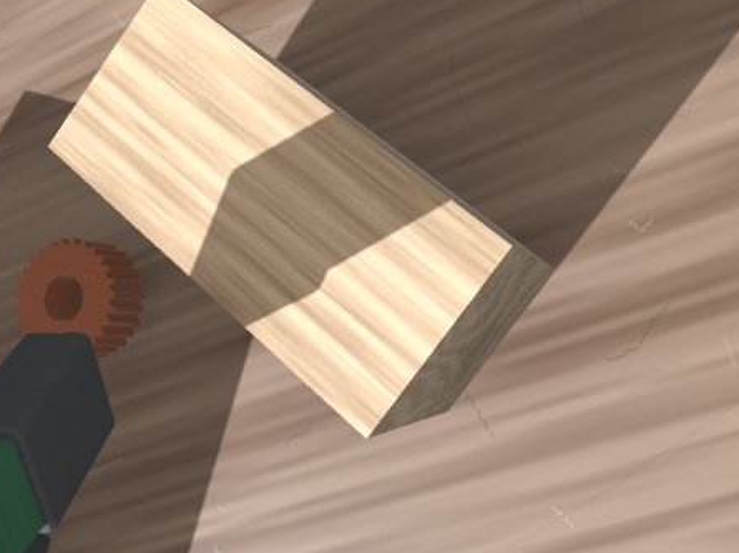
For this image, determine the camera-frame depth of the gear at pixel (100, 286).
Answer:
The camera is 166 millimeters from the gear at pixel (100, 286).
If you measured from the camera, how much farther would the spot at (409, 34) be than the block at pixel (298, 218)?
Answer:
40 millimeters behind.
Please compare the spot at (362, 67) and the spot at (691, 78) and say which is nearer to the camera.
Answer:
the spot at (691, 78)
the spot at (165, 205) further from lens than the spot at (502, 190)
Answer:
Nope
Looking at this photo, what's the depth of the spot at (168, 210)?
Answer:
Depth: 124 millimeters.
